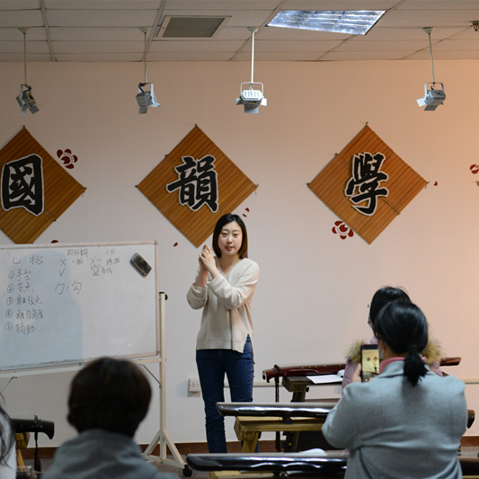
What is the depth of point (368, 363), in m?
5.146
